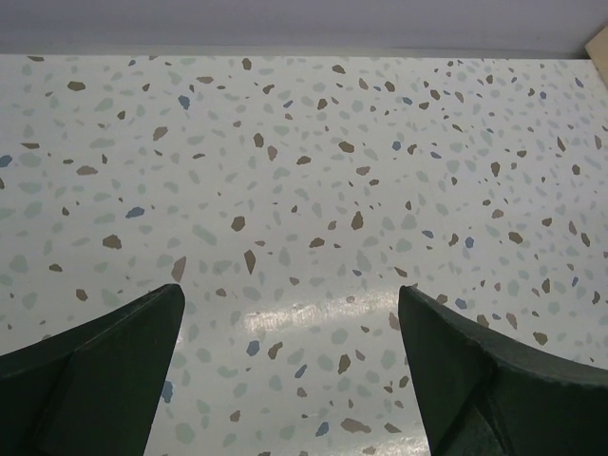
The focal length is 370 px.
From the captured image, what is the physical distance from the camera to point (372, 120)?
0.50 metres

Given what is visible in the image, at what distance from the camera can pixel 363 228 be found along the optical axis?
0.44 meters

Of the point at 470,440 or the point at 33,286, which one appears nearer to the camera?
the point at 470,440

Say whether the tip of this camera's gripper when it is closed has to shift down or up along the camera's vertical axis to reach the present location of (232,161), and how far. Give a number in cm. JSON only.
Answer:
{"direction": "up", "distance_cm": 10.8}

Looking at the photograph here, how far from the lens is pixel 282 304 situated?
394mm

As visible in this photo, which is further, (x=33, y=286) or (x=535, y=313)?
(x=535, y=313)

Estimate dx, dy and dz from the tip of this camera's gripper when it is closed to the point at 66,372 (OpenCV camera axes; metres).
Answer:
(-0.042, 0.005, -0.072)

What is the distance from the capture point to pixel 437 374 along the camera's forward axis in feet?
0.34

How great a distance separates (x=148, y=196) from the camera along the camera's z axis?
405mm

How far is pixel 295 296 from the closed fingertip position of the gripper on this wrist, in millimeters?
256

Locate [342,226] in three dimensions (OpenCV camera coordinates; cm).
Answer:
(3.8, -0.5, 44.0)

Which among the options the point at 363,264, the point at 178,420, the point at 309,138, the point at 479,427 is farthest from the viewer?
the point at 309,138

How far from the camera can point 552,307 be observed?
1.507 feet

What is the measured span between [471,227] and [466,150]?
0.385ft

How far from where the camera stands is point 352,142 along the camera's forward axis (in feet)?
1.59

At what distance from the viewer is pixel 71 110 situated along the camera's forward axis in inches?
16.57

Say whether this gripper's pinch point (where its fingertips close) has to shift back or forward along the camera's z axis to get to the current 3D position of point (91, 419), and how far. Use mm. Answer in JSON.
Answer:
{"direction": "back", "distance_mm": 63}

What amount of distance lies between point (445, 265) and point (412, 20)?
0.36 metres

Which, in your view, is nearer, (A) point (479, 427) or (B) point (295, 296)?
(A) point (479, 427)

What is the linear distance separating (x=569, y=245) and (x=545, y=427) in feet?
1.77

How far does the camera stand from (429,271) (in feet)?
1.45

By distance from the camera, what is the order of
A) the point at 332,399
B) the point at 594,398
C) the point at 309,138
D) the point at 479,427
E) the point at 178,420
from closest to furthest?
1. the point at 594,398
2. the point at 479,427
3. the point at 178,420
4. the point at 332,399
5. the point at 309,138

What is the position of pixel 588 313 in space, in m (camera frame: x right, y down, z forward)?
(0.355, 0.104, 0.467)

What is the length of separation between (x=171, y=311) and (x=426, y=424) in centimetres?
9.4

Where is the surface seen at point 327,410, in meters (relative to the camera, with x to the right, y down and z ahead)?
(0.017, 0.179, 0.367)

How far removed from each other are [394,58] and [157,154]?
370 mm

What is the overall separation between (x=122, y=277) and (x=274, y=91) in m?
0.29
